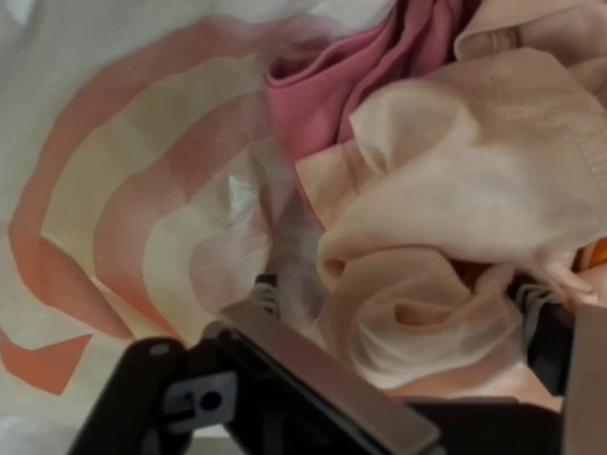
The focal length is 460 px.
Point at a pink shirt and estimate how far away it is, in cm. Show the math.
Pixel: (335, 95)
Endpoints: (271, 119), (467, 23)
Apparent size = sqrt((467 - 271)**2 + (119 - 23)**2) = 218 px
Actual size ~ 7.2 cm
Depth = focal length * actual size / apparent size = 460 * 7.2 / 218 = 15.2 cm
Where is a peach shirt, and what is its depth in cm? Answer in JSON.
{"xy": [468, 170], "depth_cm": 12.9}
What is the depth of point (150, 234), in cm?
20.5
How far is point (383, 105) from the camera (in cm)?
14.0
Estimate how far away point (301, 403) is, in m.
0.087
